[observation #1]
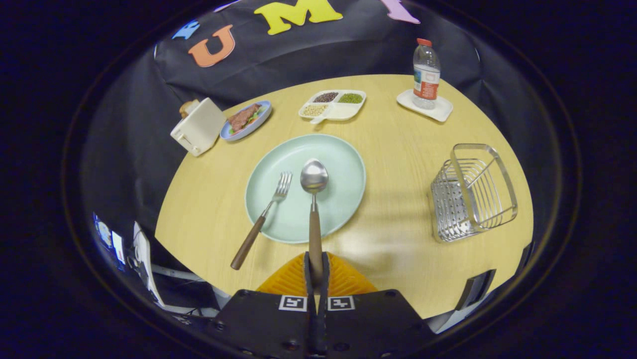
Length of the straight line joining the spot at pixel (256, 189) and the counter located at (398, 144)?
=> roughly 27.9 cm
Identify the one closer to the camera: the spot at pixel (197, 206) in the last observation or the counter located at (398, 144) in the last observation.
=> the counter located at (398, 144) in the last observation
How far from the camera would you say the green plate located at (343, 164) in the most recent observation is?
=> roughly 26.4 cm
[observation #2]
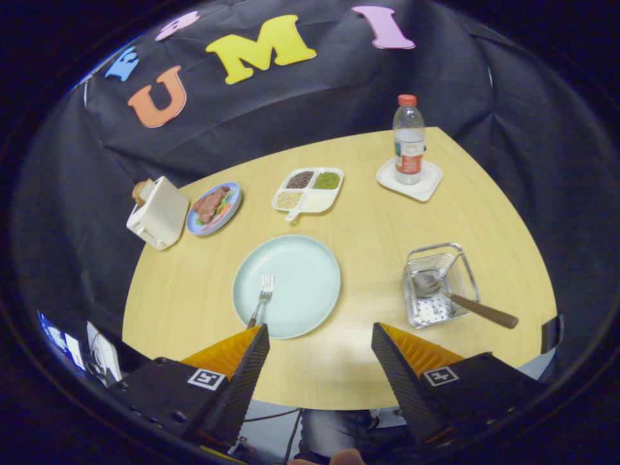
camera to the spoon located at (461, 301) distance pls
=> roughly 17.2 cm
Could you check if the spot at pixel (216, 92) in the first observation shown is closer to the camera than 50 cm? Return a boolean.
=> false
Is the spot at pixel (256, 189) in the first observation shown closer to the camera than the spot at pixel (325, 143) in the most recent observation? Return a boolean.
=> true
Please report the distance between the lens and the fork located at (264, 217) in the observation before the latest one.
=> roughly 22.4 cm
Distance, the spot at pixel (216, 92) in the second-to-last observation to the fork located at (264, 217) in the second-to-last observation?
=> roughly 93.9 cm
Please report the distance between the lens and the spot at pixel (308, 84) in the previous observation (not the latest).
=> roughly 54.4 cm
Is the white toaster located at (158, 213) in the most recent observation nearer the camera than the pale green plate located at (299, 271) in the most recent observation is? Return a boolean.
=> false
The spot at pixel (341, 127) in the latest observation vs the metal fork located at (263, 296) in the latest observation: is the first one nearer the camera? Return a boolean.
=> false
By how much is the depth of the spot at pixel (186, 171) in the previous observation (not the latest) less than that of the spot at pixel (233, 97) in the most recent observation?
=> 11.1 cm
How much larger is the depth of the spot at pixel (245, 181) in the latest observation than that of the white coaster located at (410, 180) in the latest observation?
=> roughly 24.5 cm
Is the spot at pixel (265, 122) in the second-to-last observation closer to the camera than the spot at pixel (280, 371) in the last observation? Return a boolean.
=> false
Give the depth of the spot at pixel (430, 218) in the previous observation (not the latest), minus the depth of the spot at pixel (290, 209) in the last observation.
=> -27.7 cm
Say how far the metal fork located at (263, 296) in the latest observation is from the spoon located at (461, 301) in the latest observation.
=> roughly 31.5 cm
